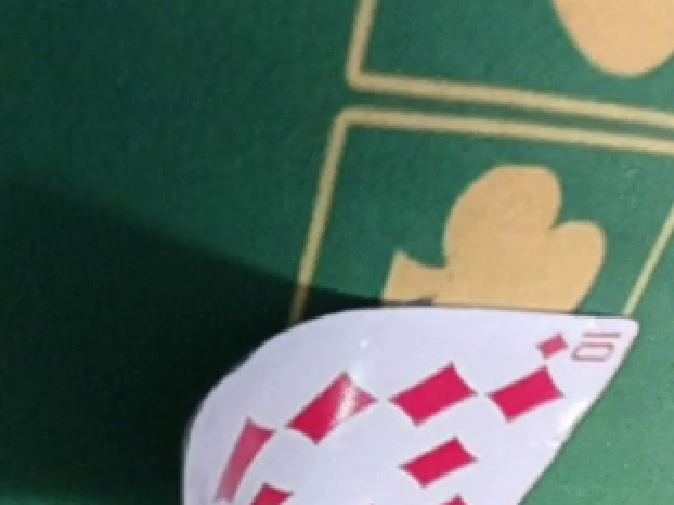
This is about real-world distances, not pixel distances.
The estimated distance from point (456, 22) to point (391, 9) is 7mm.
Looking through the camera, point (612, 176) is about 90mm away.
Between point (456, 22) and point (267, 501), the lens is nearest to point (456, 22).
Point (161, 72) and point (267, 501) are 67mm apart.
